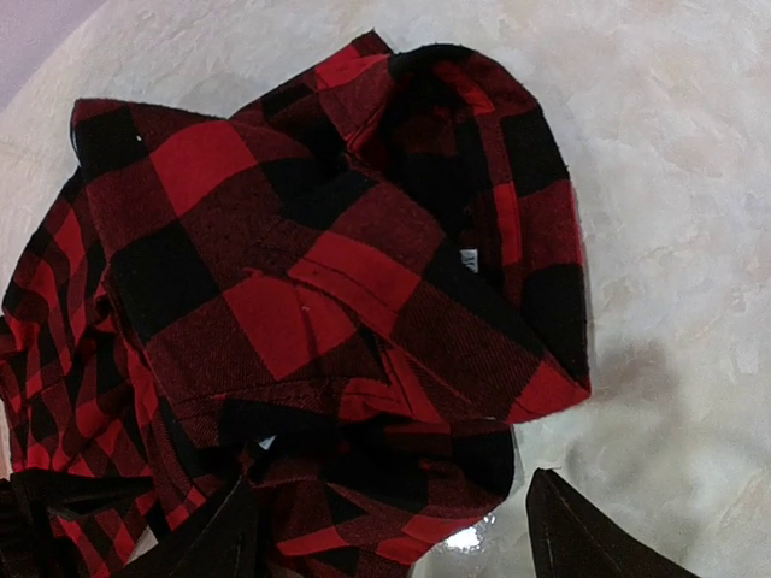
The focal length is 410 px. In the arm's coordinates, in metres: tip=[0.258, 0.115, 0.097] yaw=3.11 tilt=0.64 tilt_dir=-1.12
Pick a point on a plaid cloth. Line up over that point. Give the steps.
Plaid cloth: at (247, 282)
Spot straight below the gripper: (451, 431)
Error right in the picture: about -0.059 m
Error up in the picture: about 0.061 m
Picture right, in the arm's axes = (cos(yaw), sin(yaw)) = (cos(3.11), sin(3.11)) = (-1.000, 0.032)
Picture up, in the arm's axes = (-sin(yaw), cos(yaw)) = (-0.032, -1.000)
Move = error right * picture right + error up * picture up = -0.059 * (-1.000, 0.032) + 0.061 * (-0.032, -1.000) = (0.057, -0.063) m
Goal = tip + move = (0.258, 0.115) + (0.057, -0.063) = (0.315, 0.052) m
Length of the move = sqrt(0.057^2 + (-0.063)^2) = 0.085 m
Lined up already (within 0.02 m)? 0.085 >= 0.02, so no
